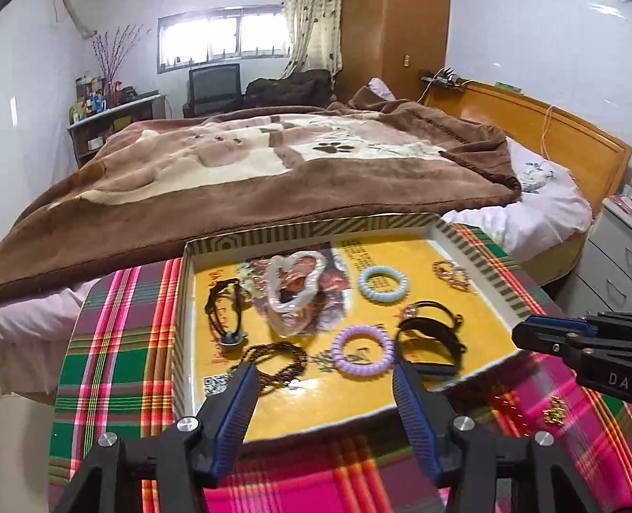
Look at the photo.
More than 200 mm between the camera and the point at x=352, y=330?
yes

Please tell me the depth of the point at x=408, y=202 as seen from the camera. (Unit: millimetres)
612 mm

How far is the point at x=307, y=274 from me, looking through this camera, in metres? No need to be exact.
0.27 m

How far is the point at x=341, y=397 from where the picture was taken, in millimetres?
199 mm

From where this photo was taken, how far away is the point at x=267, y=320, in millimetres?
259 mm

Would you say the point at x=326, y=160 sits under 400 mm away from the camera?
no

